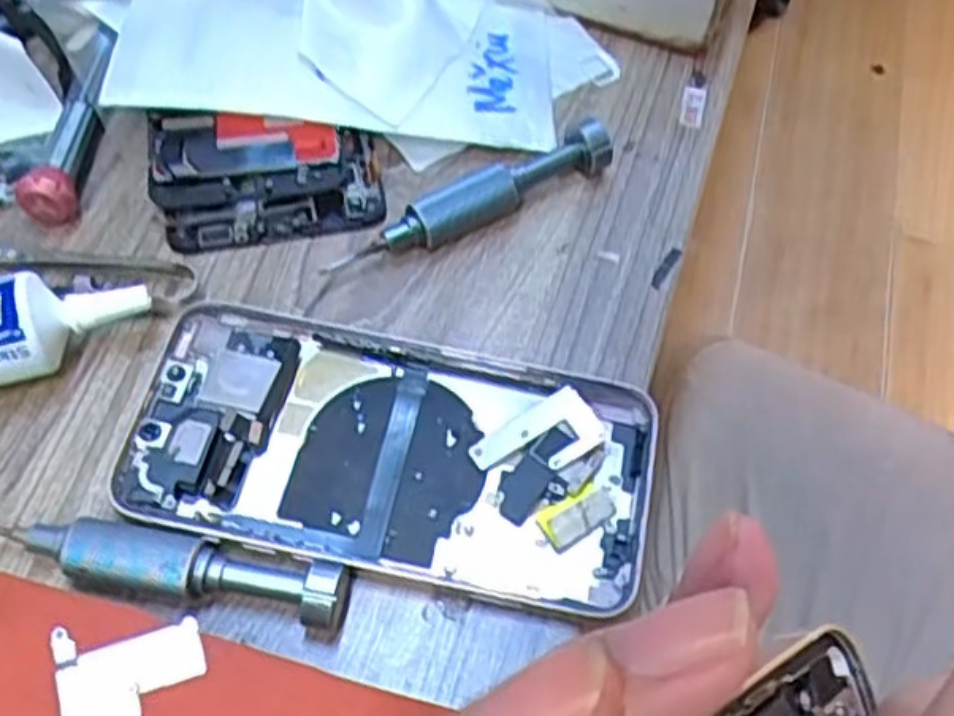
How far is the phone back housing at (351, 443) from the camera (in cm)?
28.5
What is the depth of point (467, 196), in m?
0.320
